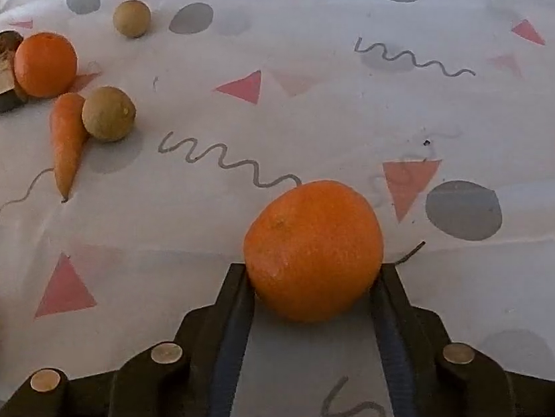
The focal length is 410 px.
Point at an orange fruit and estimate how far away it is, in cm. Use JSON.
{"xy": [314, 248], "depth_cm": 10.2}
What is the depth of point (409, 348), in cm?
8.1
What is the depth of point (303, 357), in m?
0.112
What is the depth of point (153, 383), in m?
0.067
